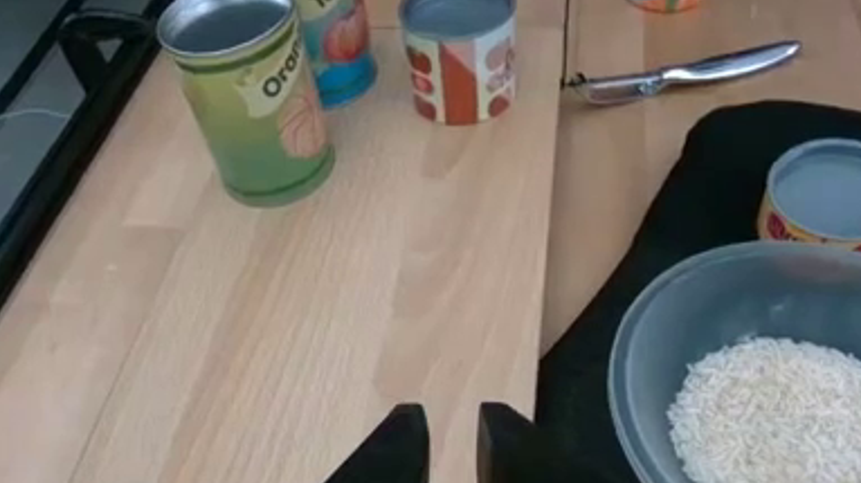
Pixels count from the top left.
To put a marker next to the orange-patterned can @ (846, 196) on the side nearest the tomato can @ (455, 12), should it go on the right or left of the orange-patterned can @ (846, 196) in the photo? left
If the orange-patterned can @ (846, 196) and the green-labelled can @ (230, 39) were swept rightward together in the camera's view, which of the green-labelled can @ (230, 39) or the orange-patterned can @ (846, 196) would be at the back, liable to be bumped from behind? the green-labelled can
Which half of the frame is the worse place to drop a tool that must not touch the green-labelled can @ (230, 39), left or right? left
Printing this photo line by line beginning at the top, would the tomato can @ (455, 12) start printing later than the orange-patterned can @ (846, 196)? no
